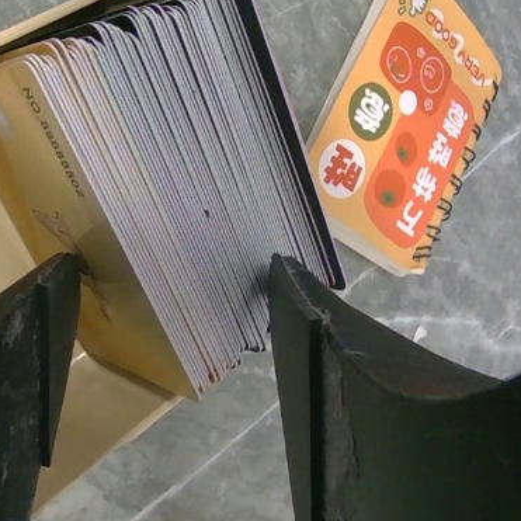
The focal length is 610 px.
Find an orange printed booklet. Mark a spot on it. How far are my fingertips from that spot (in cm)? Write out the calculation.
Where the fingertips would meet: at (172, 269), depth ≈ 14.9 cm
Orange printed booklet: at (398, 128), depth ≈ 24.3 cm
Ahead = object depth − fingertip depth = 24.3 − 14.9 = 9.4 cm
Right of the fingertips ≈ 8.6 cm
Down from the fingertips ≈ -4.4 cm
Straight-line distance = √(ahead² + right² + down²) = √(9.4² + 8.6² + (-4.4)²) = 13.5 cm
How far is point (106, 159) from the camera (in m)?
0.13
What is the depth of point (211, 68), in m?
0.14
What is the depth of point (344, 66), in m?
0.24
